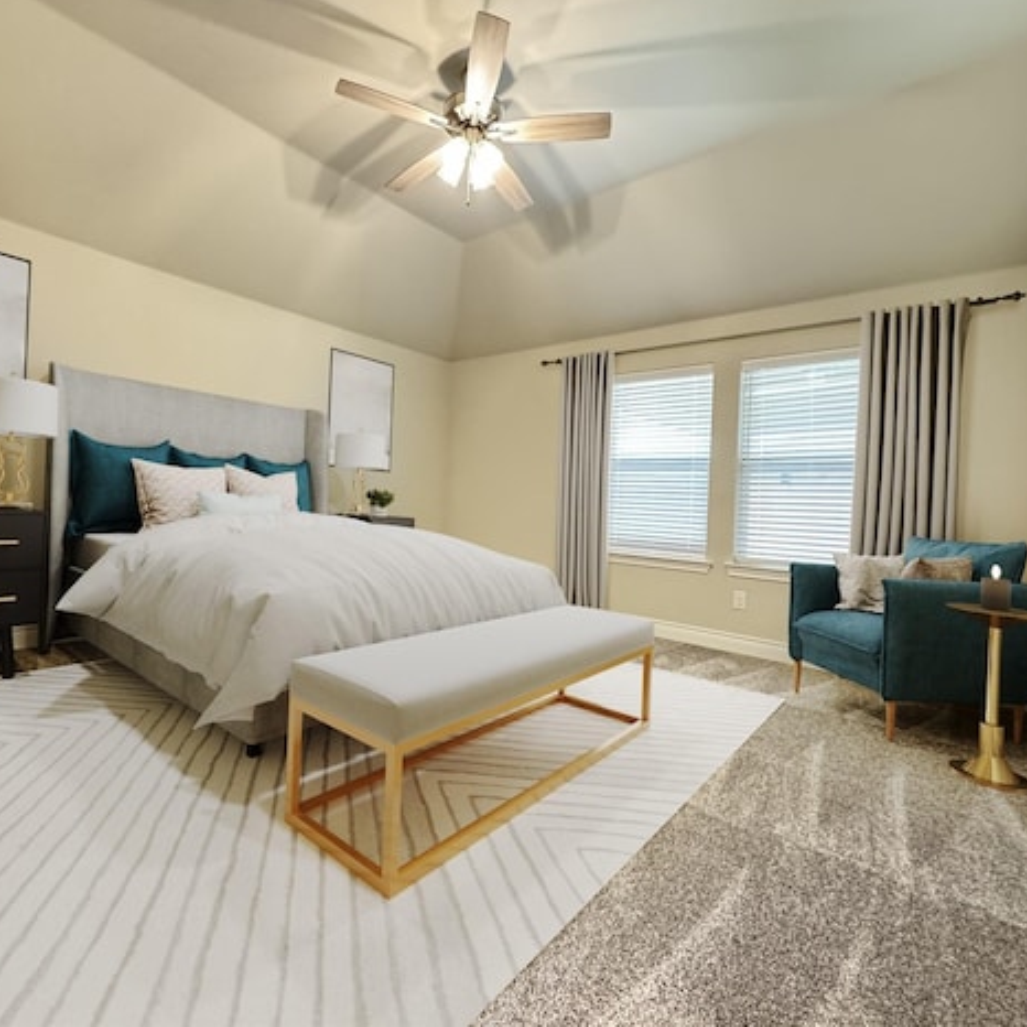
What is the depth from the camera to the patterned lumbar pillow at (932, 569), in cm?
293.8
